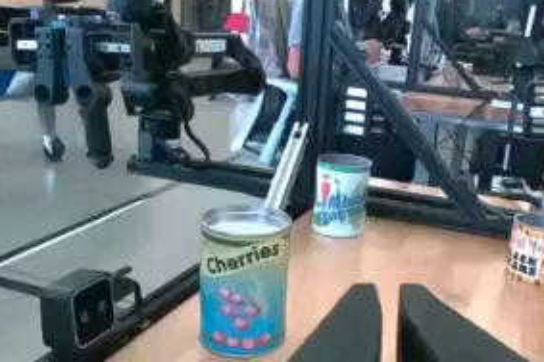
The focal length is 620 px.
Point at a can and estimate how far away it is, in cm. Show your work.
Location: (247, 232)
Edge pixels: (241, 357), (247, 207)
Apparent size = √((247 − 241)² + (357 − 207)²) = 150 px
Real size ≈ 11.3 cm
Depth = focal length × real size ÷ apparent size = 620 × 11.3 ÷ 150 = 46.7 cm
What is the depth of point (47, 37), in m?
0.776
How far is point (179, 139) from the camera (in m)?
0.938
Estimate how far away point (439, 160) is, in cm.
76.6
